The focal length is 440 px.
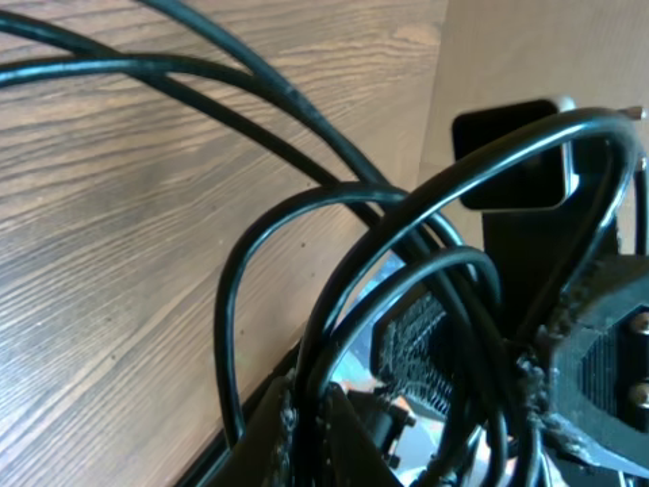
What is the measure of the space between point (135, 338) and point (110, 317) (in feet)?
0.116

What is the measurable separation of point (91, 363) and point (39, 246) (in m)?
0.094

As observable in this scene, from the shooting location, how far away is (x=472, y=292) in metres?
0.100

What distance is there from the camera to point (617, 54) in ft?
2.259

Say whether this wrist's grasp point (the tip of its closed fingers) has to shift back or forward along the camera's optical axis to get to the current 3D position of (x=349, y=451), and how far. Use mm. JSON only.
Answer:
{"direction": "back", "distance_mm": 33}

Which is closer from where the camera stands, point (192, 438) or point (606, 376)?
point (606, 376)

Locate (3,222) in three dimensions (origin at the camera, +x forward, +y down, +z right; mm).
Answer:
(208, -10, -156)

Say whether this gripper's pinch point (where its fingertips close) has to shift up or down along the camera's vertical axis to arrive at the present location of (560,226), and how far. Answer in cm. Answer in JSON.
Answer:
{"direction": "up", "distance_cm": 4.0}

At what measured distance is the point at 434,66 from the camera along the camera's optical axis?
80.1cm

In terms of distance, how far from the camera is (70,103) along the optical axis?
8.68 inches

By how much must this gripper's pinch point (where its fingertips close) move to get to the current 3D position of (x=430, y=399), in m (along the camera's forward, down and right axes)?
(0.040, 0.014, 0.036)

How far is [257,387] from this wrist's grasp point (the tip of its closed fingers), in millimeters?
454

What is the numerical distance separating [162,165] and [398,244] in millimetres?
235

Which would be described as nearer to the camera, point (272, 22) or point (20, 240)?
point (20, 240)

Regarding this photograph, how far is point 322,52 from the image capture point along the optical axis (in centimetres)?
43.1

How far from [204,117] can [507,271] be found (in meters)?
0.231

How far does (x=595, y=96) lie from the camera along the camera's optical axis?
2.386 ft

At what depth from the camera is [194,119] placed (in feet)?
0.993

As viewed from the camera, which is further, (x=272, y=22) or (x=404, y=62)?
(x=404, y=62)

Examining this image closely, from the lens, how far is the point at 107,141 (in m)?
0.246

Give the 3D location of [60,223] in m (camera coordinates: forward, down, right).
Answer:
(0.235, -0.011, -0.144)

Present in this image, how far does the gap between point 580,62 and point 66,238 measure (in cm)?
78.6

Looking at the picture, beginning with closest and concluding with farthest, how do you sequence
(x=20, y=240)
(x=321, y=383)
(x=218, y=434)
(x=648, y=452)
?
(x=321, y=383) < (x=648, y=452) < (x=20, y=240) < (x=218, y=434)

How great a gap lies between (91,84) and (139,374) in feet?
0.688

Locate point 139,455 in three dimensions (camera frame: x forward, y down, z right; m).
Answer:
(0.357, 0.175, -0.153)

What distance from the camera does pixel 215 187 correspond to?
34.5cm

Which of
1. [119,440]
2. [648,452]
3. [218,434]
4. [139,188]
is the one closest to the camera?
[648,452]
